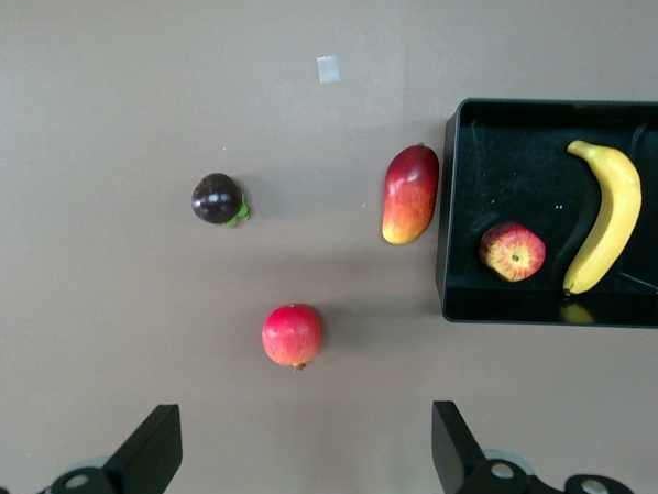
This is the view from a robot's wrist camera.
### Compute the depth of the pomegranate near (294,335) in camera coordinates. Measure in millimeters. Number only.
521

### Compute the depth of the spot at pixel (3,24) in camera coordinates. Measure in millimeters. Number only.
531

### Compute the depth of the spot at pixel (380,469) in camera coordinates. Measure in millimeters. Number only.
633

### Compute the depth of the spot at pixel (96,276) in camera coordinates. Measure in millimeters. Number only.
595

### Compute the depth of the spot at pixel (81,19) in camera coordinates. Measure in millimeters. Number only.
524

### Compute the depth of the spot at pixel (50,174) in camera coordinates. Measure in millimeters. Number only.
568

